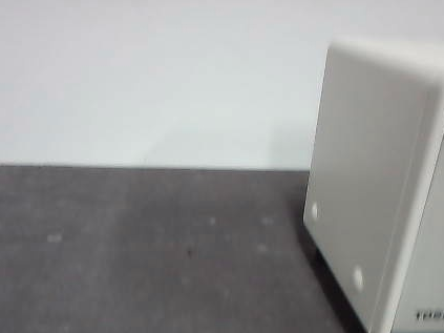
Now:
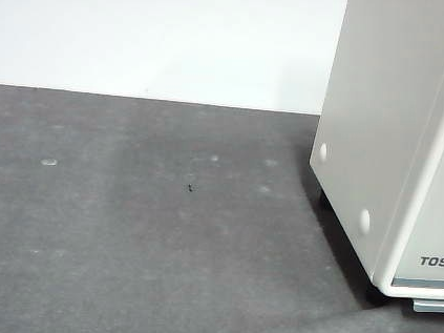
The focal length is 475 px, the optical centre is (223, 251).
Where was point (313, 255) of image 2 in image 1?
[313, 312]
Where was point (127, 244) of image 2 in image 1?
[131, 314]
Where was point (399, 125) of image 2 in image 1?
[379, 188]
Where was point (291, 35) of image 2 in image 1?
[277, 100]
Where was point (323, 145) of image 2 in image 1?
[314, 205]
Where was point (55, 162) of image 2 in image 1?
[59, 237]
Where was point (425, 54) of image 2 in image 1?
[396, 124]
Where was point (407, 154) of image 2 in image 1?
[390, 216]
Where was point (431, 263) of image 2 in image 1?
[426, 317]
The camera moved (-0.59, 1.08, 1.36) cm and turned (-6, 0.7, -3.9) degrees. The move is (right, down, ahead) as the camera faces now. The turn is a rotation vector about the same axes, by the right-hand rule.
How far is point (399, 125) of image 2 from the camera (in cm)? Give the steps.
Same point in image 1: (379, 188)
Lens distortion: small
With the camera's turn undone = (379, 188) rotated by (6, -0.7, 3.9) degrees = (381, 148)
Parallax in y = 148 - 125 = 23 px
Pixels from centre = 148 - 251 = -103 px
Depth = (focal length * move down - pixels from centre * move ahead) / parallax = (475 * 1.08 - (-103) * 1.36) / 23 = (513 - (-140.08)) / 23 = 653.08 / 23 = 28.4 cm
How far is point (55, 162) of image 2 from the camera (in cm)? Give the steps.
Same point in image 1: (59, 237)
Lens distortion: small
With the camera's turn undone = (59, 237) rotated by (6, -0.7, 3.9) degrees = (54, 175)
Parallax in y = 175 - 162 = 13 px
Pixels from centre = 175 - 251 = -76 px
Depth = (focal length * move down - pixels from centre * move ahead) / parallax = (475 * 1.08 - (-76) * 1.36) / 13 = (513 - (-103.36)) / 13 = 616.36 / 13 = 47.4 cm
